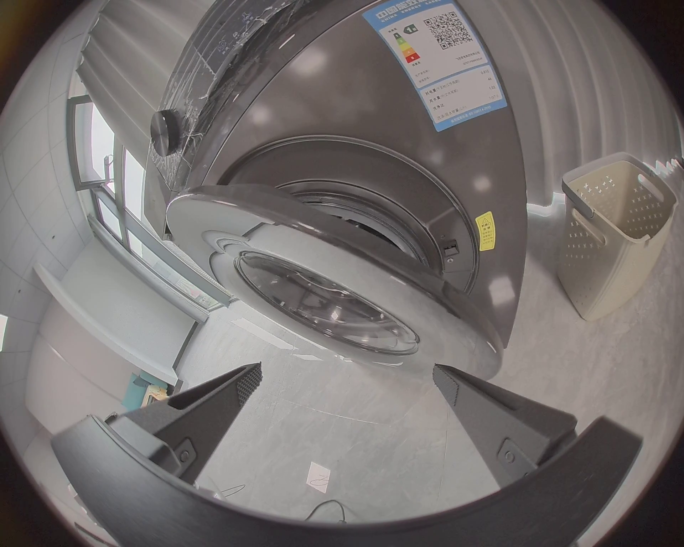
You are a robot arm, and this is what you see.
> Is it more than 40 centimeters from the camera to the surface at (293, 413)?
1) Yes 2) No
1)
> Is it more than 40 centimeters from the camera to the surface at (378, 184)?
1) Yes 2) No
2)
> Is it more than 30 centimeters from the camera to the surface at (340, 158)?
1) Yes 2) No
2)
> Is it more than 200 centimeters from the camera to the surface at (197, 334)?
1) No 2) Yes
2)
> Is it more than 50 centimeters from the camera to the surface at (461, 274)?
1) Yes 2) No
2)
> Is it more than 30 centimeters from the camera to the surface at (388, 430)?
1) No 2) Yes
2)
